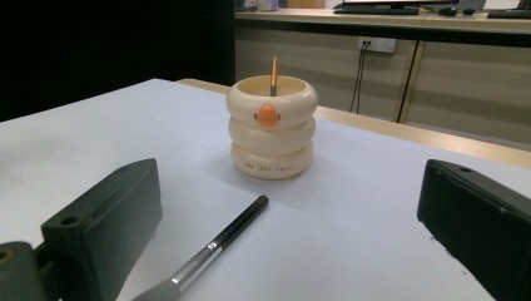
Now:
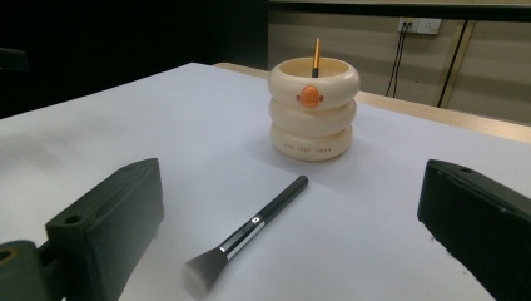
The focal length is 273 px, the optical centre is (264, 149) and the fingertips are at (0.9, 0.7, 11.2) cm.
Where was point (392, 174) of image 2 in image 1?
[352, 190]
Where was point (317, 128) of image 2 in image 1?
[276, 146]
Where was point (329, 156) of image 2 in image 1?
[291, 174]
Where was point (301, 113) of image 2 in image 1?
[260, 132]
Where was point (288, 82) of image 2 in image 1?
[246, 101]
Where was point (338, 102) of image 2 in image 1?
[296, 120]
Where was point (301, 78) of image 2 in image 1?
[258, 97]
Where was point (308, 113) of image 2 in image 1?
[267, 132]
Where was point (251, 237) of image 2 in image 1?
[208, 264]
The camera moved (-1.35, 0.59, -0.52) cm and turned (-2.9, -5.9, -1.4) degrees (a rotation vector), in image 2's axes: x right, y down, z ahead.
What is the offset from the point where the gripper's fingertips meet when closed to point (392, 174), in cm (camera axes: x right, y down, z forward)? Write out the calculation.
Same point in image 1: (352, 190)
Lens distortion: small
With the camera's turn undone = (352, 190) rotated by (2.9, 5.9, 1.4) degrees = (383, 180)
Disparity in x = 383 - 392 = -9 px, too small to triangulate
Depth ~ 29.4 cm
Right of the camera = (x - centre x) * depth / focal length = (392 - 264) * 29.4 / 273 = 13.8 cm
Down from the camera = (y - centre y) * depth / focal length = (174 - 149) * 29.4 / 273 = 2.7 cm
From the fingertips = (right, down, depth) - fingertips = (13.8, 2.7, 29.4) - (0.9, 0.7, 11.2) = (12.9, 2.0, 18.2) cm
Would closing now pinch that exact spot? no
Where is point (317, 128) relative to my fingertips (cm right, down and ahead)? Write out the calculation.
Same point in image 1: (276, 146)
Lens distortion: small
With the camera's turn undone = (276, 146) rotated by (2.9, 5.9, 1.4) degrees = (305, 133)
Disparity in x = 305 - 317 = -12 px
Pixels from centre = 305 - 264 = 41 px
Depth = (focal length * move right - pixels from centre * move ahead) / disparity = (273 * (-1.35) - 41 * (-0.52)) / (-12) = (-368.55 - (-21.32)) / (-12) = -347.23 / (-12) = 28.9 cm
Right of the camera = (x - centre x) * depth / focal length = (317 - 264) * 28.9 / 273 = 5.6 cm
Down from the camera = (y - centre y) * depth / focal length = (128 - 149) * 28.9 / 273 = -2.2 cm
From the fingertips = (right, down, depth) - fingertips = (5.6, -2.2, 28.9) - (0.9, 0.7, 11.2) = (4.7, -2.9, 17.7) cm
Would closing now pinch that exact spot? no
